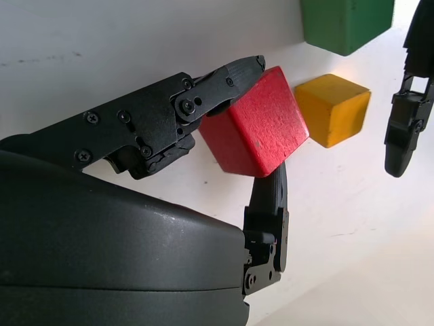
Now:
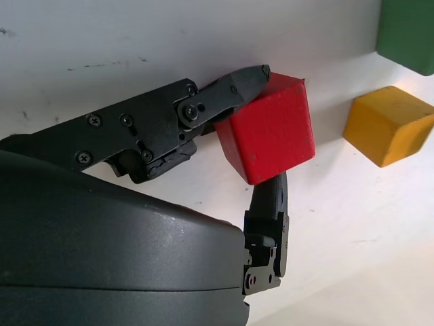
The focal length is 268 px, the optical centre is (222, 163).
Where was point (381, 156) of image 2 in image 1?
[325, 137]
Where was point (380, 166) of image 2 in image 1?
[326, 146]
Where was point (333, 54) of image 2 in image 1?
[265, 45]
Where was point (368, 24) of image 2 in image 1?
[292, 17]
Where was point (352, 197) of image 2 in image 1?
[318, 187]
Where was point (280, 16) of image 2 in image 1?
[206, 11]
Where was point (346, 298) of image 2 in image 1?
[333, 296]
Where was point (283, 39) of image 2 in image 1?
[213, 32]
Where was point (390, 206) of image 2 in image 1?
[359, 195]
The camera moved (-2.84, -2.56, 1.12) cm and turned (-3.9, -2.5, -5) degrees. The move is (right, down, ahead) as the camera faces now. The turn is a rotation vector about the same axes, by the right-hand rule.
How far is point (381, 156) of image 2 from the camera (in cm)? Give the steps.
Match in image 1: (325, 137)
Lens distortion: small
Corrected for the turn = (325, 137) rotated by (3.9, 2.5, 5) degrees = (342, 128)
Shift in x = 342 − 381 = -39 px
Pixels from centre = 342 − 222 = 120 px
Depth = (focal length × move right − pixels from centre × move ahead) / shift = (268 × (-2.84) − 120 × 1.12) / (-39) = (-761.12 − 134.4) / (-39) = -895.52 / (-39) = 23.0 cm
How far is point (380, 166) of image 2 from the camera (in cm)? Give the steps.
Match in image 1: (326, 146)
Lens distortion: small
Corrected for the turn = (326, 146) rotated by (3.9, 2.5, 5) degrees = (342, 137)
Shift in x = 342 − 380 = -38 px
Pixels from centre = 342 − 222 = 120 px
Depth = (focal length × move right − pixels from centre × move ahead) / shift = (268 × (-2.84) − 120 × 1.12) / (-38) = (-761.12 − 134.4) / (-38) = -895.52 / (-38) = 23.6 cm
